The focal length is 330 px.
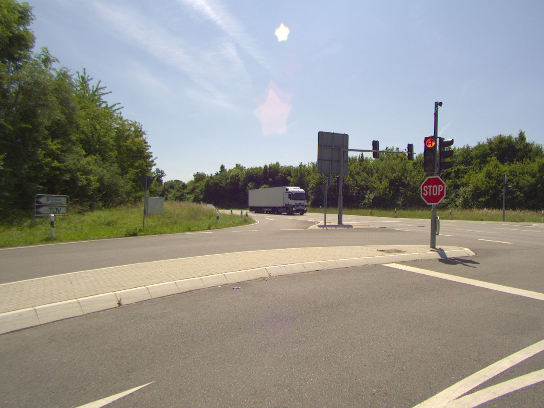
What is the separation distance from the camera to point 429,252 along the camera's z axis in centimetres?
986

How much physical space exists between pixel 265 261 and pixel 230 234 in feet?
26.0

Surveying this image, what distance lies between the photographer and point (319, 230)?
57.7ft

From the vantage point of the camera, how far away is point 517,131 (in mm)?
52611

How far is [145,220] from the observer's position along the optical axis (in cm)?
1956

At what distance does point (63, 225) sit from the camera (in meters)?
16.0

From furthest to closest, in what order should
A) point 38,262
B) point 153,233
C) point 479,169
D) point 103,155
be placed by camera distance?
point 479,169 → point 103,155 → point 153,233 → point 38,262

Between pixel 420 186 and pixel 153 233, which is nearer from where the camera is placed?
pixel 420 186

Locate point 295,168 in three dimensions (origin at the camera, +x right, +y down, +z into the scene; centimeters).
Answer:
(521, -724, 7170)

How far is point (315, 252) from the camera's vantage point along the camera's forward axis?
8996mm

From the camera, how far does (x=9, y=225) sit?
14310 millimetres

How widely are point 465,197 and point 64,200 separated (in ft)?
164

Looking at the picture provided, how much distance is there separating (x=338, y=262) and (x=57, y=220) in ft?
46.6

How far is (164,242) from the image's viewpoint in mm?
12432

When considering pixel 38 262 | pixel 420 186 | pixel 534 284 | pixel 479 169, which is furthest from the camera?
pixel 479 169

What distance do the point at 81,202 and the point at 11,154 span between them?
4166 millimetres

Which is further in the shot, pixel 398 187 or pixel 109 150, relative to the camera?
pixel 398 187

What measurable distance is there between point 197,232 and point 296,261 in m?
9.47

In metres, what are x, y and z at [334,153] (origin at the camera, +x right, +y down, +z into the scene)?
(4.70, -3.65, 25.13)

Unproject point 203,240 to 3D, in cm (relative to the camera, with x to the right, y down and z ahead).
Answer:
(-261, 135, 1278)

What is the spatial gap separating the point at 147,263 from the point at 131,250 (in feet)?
10.7

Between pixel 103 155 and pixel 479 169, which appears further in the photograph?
pixel 479 169

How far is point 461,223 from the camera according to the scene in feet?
78.1
